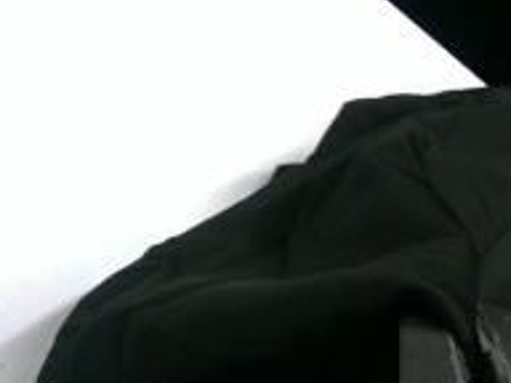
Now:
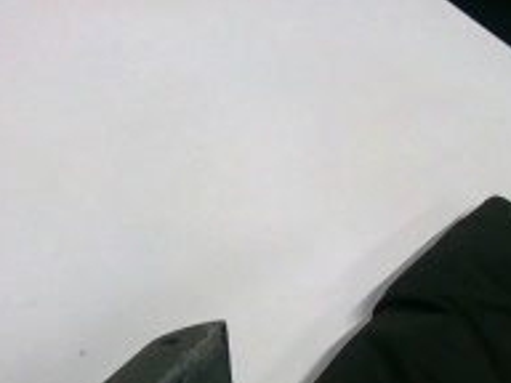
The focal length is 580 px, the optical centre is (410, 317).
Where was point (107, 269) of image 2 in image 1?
[34, 282]
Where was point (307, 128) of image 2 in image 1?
[237, 136]
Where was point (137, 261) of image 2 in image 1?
[64, 274]
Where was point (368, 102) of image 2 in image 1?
[299, 108]
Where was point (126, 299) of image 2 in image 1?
[53, 311]
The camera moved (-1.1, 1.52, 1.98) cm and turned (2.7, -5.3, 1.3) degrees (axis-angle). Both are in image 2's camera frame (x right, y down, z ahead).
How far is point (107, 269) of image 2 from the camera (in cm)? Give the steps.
Same point in image 1: (34, 282)
Lens distortion: small
With the camera's turn undone = (34, 282) rotated by (-2.7, 5.3, -1.3) degrees = (106, 318)
Shift in y = 318 - 269 = 49 px
Pixels from centre = 318 - 317 = 1 px
Depth = (focal length * move down - pixels from centre * move ahead) / shift = (580 * 1.52 - 1 * 1.98) / 49 = (881.6 - 1.98) / 49 = 879.62 / 49 = 18.0 cm
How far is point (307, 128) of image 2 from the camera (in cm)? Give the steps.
Same point in image 1: (237, 136)
Lens distortion: small
With the camera's turn undone = (237, 136) rotated by (-2.7, 5.3, -1.3) degrees = (292, 173)
Shift in y = 173 - 128 = 45 px
Pixels from centre = 173 - 317 = -144 px
Depth = (focal length * move down - pixels from centre * move ahead) / shift = (580 * 1.52 - (-144) * 1.98) / 45 = (881.6 - (-285.12)) / 45 = 1166.72 / 45 = 25.9 cm
